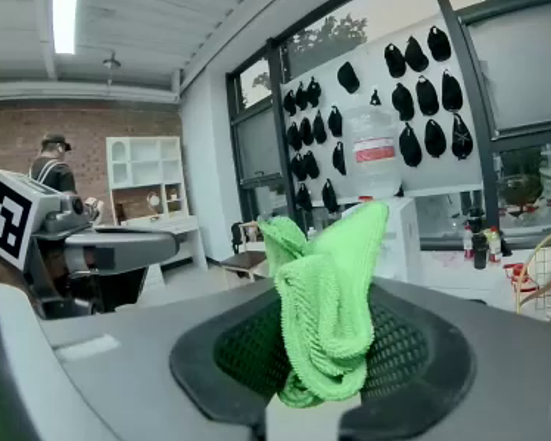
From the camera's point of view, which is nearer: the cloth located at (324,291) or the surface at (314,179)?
The cloth located at (324,291).
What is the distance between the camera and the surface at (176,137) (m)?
~3.154 meters.
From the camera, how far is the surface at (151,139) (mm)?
~2947 millimeters.
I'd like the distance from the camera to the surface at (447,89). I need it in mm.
~930 millimeters.
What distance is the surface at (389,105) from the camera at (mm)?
~1283 millimeters.
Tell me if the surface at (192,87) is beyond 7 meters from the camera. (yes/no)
No.
